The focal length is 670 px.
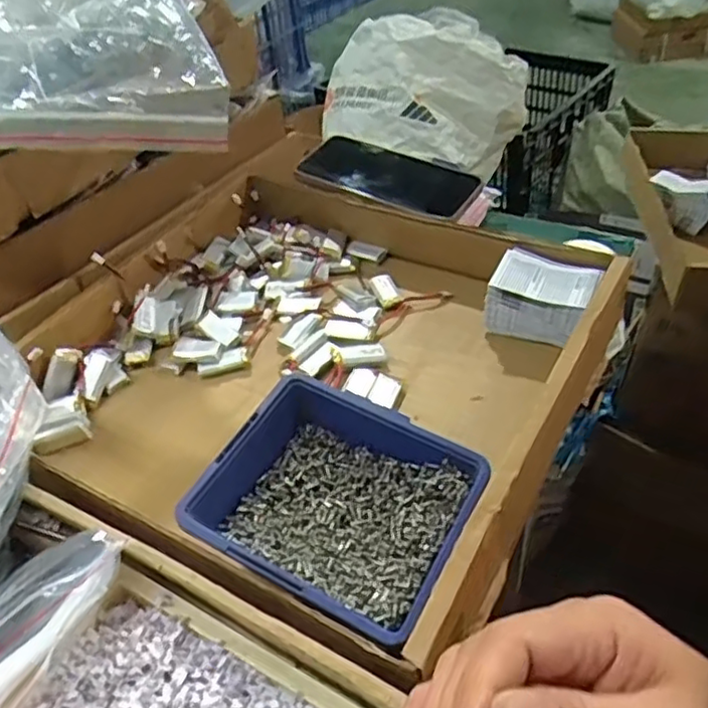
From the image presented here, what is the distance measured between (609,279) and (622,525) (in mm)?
628

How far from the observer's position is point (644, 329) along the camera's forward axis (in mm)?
865

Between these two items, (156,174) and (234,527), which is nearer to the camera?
(234,527)

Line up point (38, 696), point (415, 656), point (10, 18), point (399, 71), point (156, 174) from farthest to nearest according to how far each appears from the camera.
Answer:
point (399, 71)
point (156, 174)
point (10, 18)
point (38, 696)
point (415, 656)

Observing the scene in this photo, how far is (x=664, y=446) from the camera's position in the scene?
2.995 feet

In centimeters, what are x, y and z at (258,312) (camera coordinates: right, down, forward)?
(-8.1, -3.5, 56.6)

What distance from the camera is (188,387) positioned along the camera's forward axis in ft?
1.703

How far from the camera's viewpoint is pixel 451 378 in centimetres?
50.7

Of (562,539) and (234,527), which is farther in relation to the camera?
(562,539)

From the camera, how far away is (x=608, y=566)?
1.022 m

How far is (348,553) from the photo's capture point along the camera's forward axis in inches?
14.50

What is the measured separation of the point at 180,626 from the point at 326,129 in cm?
116.8

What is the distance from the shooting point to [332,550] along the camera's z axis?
1.212 feet

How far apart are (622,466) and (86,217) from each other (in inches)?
29.91

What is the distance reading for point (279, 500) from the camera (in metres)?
0.399

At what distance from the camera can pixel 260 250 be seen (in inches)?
23.67

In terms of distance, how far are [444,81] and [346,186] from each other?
78.5 cm

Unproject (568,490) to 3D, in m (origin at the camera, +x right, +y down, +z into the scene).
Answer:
(0.325, 0.206, 1.011)

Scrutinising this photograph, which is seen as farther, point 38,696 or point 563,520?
point 563,520

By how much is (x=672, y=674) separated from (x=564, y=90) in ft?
6.296

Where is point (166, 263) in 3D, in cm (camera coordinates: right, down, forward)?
(-16.4, -7.9, 58.4)

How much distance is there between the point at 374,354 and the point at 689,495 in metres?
0.624

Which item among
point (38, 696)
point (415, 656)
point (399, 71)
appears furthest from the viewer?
point (399, 71)
